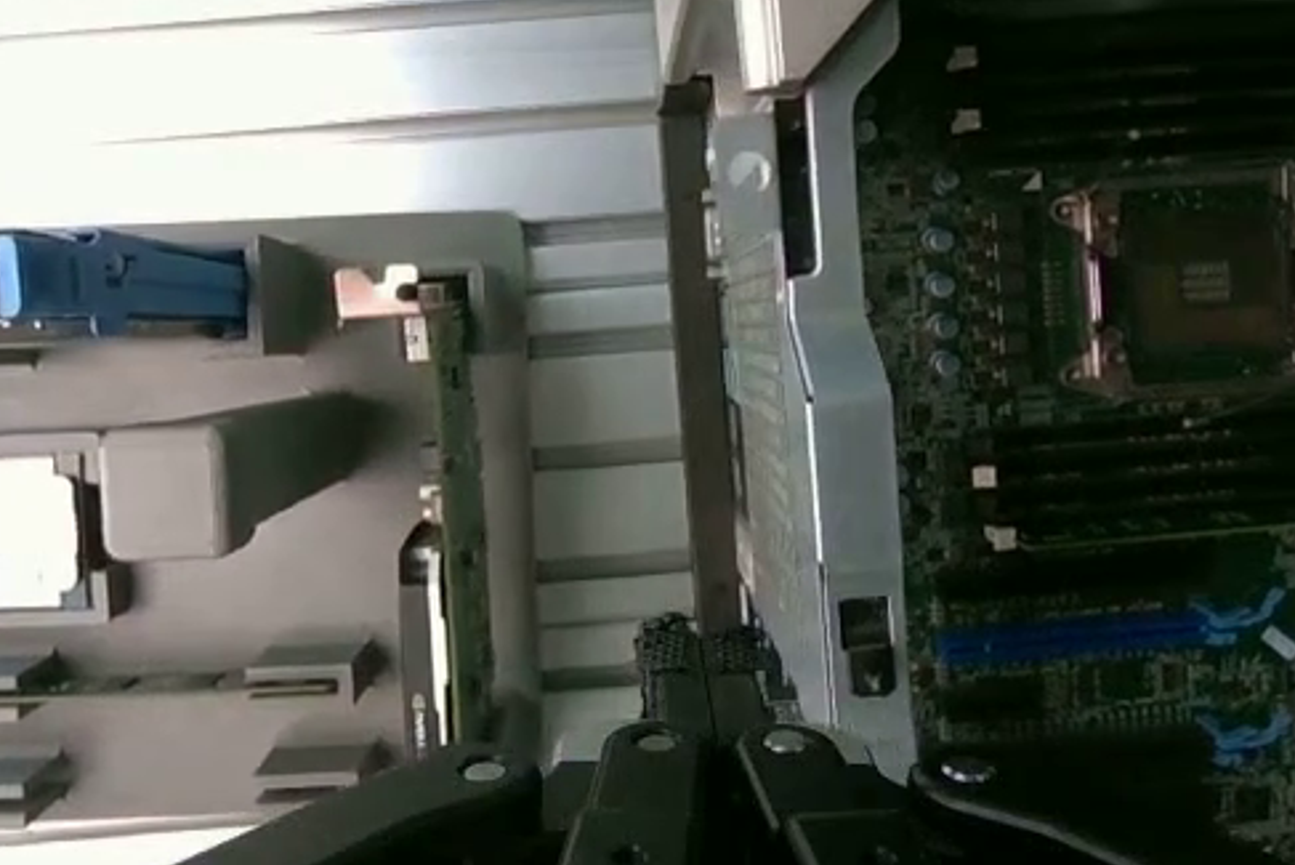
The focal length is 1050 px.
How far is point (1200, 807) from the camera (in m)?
0.360
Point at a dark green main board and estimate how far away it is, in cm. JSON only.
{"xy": [1179, 267], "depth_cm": 35.3}
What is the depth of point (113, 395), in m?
0.361
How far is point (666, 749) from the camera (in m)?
0.106
